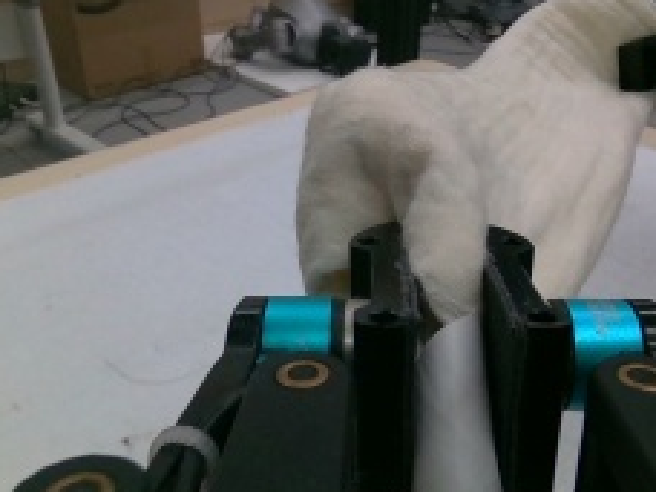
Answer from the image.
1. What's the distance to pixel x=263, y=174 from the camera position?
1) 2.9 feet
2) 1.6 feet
2
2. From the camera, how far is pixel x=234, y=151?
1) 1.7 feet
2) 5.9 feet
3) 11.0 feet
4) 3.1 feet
1
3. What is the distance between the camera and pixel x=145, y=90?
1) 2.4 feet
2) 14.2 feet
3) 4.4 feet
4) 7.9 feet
4
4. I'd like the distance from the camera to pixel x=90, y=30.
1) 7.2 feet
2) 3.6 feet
1
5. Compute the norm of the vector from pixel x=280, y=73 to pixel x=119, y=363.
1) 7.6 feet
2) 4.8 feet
1
